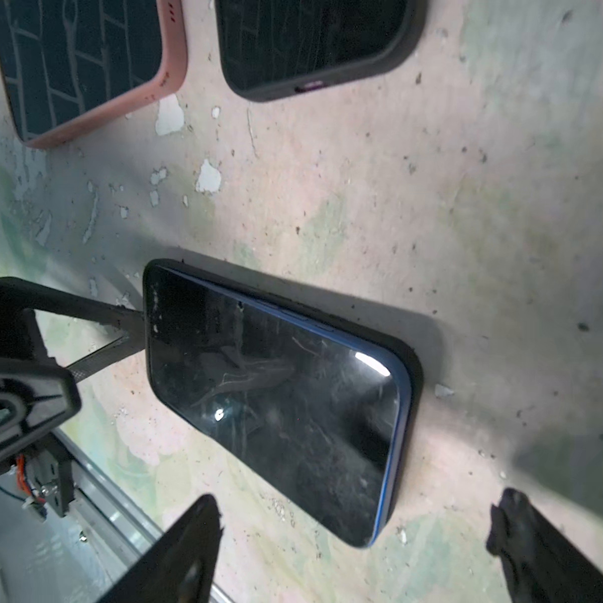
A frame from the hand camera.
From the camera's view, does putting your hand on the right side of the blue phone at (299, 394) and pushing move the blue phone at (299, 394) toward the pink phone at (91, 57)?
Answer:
yes
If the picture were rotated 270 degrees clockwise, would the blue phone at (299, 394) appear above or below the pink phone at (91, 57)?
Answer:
above
